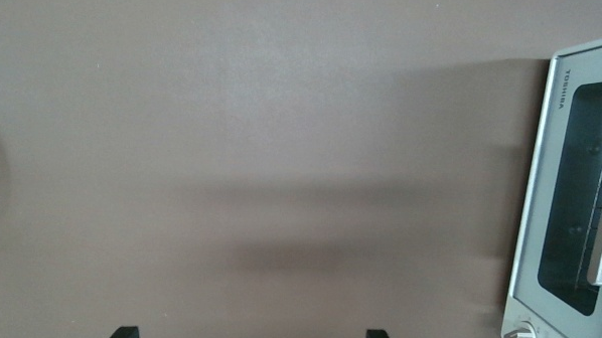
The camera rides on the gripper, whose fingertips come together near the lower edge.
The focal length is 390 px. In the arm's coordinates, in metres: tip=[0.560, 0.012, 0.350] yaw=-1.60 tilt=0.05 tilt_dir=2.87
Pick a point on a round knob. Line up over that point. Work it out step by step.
Round knob: pixel (520, 337)
Spot straight below the gripper: (281, 190)
Error right in the picture ≈ 0.278 m
Error up in the picture ≈ -0.166 m
Picture right, in the arm's axes = (cos(yaw), sin(yaw)) = (cos(-1.60), sin(-1.60)) = (-0.029, -1.000)
Picture up, in the arm's axes = (-sin(yaw), cos(yaw)) = (1.000, -0.029)
Move = error right × picture right + error up × picture up = 0.278 × (-0.029, -1.000) + (-0.166) × (1.000, -0.029) = (-0.174, -0.273) m
Target = tip + move = (0.560, 0.012) + (-0.174, -0.273) = (0.386, -0.261) m
Length of the move = √((-0.174)² + (-0.273)²) = 0.324 m
Lined up already (within 0.02 m)? 0.324 ≥ 0.02, so no
